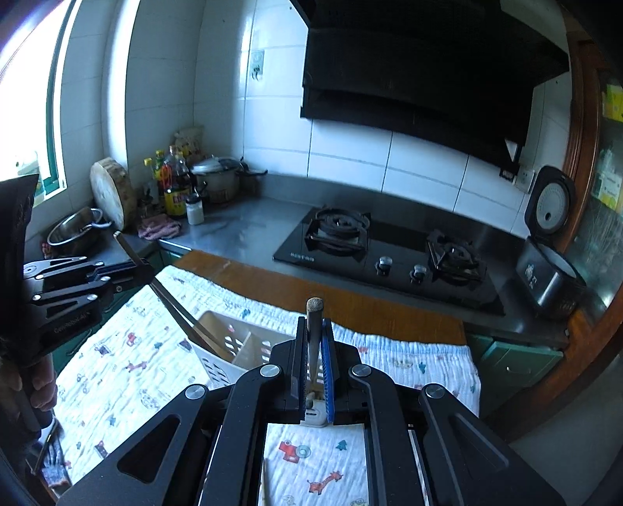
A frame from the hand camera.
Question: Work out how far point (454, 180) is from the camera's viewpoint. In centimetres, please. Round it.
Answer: 81

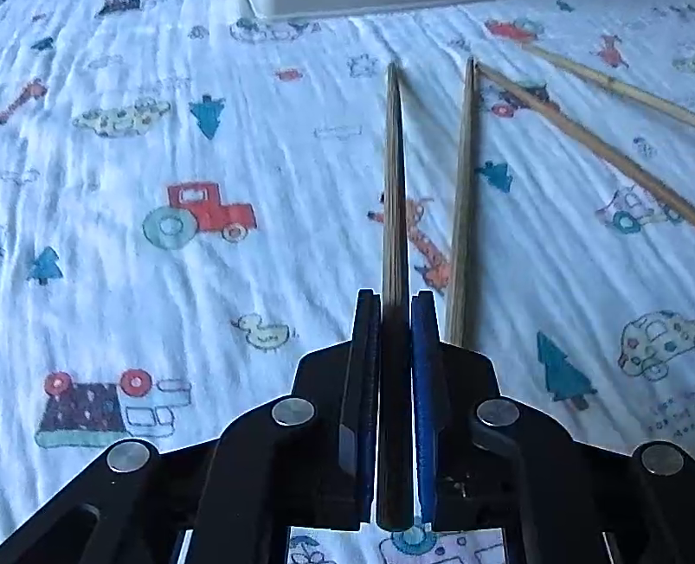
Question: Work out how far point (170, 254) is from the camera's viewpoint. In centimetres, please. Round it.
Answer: 20

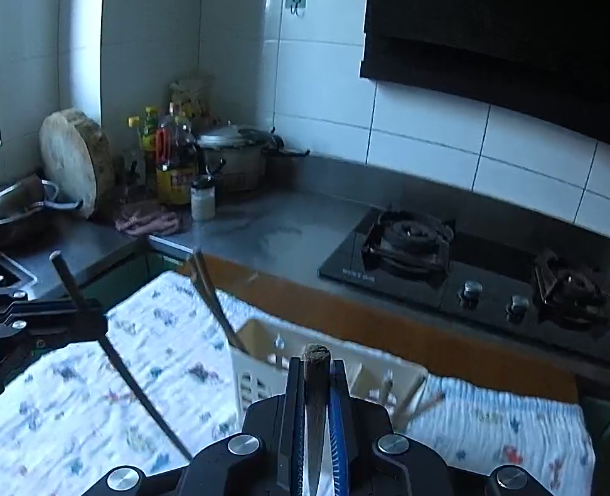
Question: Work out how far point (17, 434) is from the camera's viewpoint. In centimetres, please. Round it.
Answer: 36

